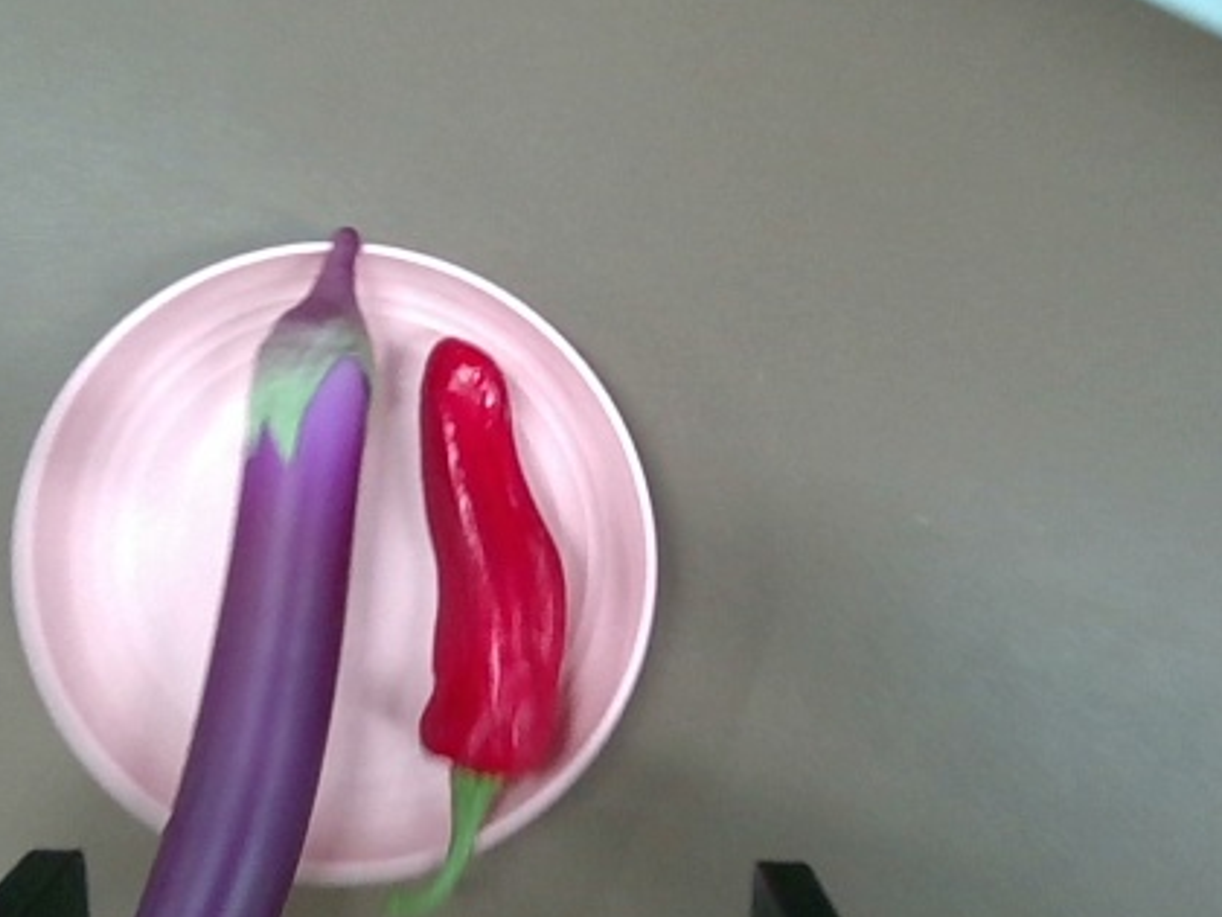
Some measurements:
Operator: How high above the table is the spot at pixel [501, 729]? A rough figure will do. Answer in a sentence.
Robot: It's 38 millimeters up.
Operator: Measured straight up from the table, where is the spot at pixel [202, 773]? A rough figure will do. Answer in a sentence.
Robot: It's 64 millimeters up.
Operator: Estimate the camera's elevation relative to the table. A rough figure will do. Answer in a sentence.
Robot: The camera is at 372 millimeters.
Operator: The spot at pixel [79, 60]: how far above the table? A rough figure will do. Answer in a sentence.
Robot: Its height is 0 millimeters.
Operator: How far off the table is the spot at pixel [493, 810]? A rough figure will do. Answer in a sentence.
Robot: Its height is 20 millimeters.
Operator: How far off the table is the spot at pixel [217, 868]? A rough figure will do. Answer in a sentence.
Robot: It's 71 millimeters up.
